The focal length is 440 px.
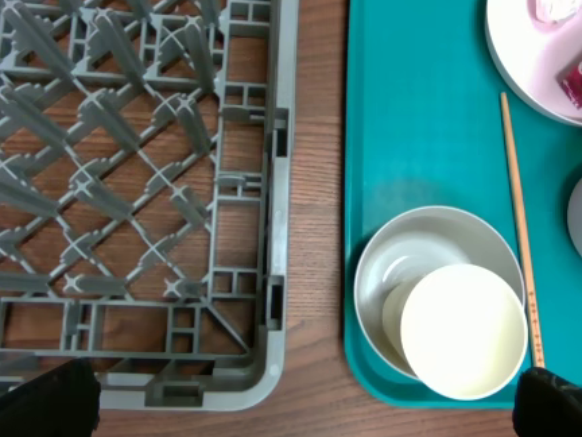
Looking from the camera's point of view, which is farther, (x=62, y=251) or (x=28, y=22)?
(x=62, y=251)

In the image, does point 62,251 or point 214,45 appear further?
point 214,45

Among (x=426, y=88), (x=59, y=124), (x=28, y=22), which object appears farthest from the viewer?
(x=426, y=88)

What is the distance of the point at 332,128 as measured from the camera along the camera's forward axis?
0.36 metres

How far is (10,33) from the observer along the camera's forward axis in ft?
1.10

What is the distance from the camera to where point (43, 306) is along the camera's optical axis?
31.7 centimetres

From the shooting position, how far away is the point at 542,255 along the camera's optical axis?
34.8cm

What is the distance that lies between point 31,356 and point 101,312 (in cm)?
5.0

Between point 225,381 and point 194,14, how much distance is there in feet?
0.93

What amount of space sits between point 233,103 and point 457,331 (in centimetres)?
23.2

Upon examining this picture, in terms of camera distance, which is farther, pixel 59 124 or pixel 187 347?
pixel 59 124

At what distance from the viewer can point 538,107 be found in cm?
35.2

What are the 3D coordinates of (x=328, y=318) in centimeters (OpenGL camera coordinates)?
(2.8, -7.7, -33.1)

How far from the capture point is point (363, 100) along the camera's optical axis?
0.36 metres

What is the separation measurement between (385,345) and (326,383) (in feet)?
0.18

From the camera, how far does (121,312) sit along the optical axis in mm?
321

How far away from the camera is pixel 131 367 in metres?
0.30

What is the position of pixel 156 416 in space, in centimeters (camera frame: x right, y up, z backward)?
(-9.6, -14.2, -31.4)

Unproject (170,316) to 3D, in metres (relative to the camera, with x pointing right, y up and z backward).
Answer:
(-0.086, -0.070, -0.314)

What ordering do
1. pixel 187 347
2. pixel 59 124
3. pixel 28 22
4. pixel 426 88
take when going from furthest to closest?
pixel 426 88, pixel 59 124, pixel 187 347, pixel 28 22

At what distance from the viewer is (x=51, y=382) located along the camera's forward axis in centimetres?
8.1

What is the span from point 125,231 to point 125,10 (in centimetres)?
17.7

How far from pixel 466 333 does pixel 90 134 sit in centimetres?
30.1
